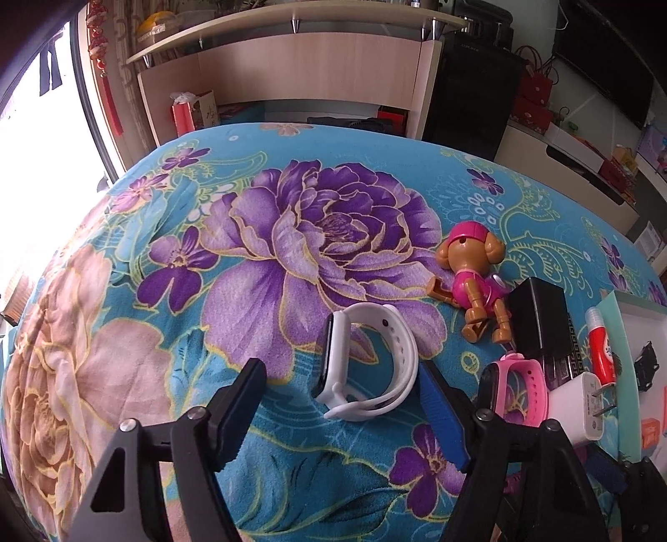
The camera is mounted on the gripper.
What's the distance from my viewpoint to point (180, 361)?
Maybe 122 millimeters.
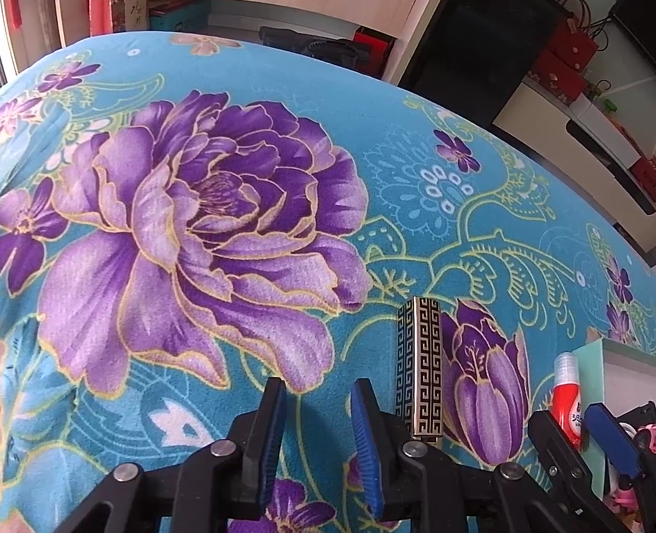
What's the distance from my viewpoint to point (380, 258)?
Maybe 175 millimeters.
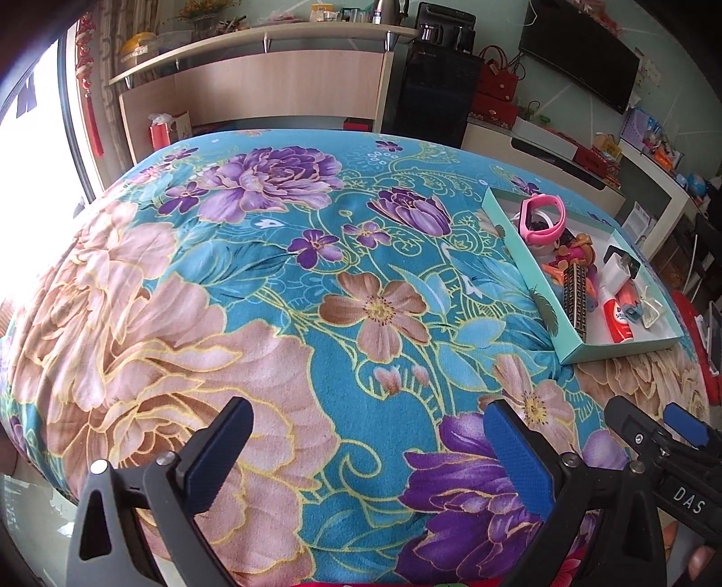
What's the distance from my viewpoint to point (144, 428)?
Maybe 121 millimeters.
